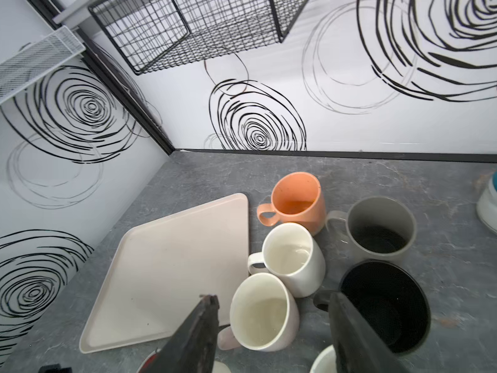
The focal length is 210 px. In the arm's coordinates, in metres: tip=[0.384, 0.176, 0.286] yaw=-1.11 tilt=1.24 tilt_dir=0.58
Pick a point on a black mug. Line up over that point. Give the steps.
Black mug: pixel (386, 296)
Spot straight below the gripper: (328, 354)
Offset right in the picture: about 0.085 m
Offset up in the picture: about 0.065 m
Picture right, in the arm's axes = (cos(yaw), sin(yaw)) = (cos(-1.11), sin(-1.11)) = (0.445, -0.896)
Picture up, in the arm's axes = (-sin(yaw), cos(yaw)) = (0.896, 0.445)
Move = offset right * picture right + offset up * picture up = 0.085 * (0.445, -0.896) + 0.065 * (0.896, 0.445) = (0.096, -0.047) m
New position = tip + move = (0.384, 0.176) + (0.096, -0.047) = (0.480, 0.129) m
Distance to move = sqrt(0.096^2 + (-0.047)^2) = 0.107 m
Lined up before moving (within 0.02 m)? 0.107 >= 0.02, so no
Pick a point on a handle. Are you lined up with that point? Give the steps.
Handle: pixel (337, 215)
Spot straight below the gripper: (328, 354)
Offset right in the picture: about 0.043 m
Offset up in the picture: about 0.151 m
Picture right, in the arm's axes = (cos(yaw), sin(yaw)) = (cos(-1.11), sin(-1.11)) = (0.445, -0.896)
Picture up, in the arm's axes = (-sin(yaw), cos(yaw)) = (0.896, 0.445)
Move = offset right * picture right + offset up * picture up = 0.043 * (0.445, -0.896) + 0.151 * (0.896, 0.445) = (0.154, 0.029) m
New position = tip + move = (0.384, 0.176) + (0.154, 0.029) = (0.538, 0.205) m
Distance to move = sqrt(0.154^2 + 0.029^2) = 0.157 m
Lined up (within 0.02 m)? 0.157 >= 0.02, so no
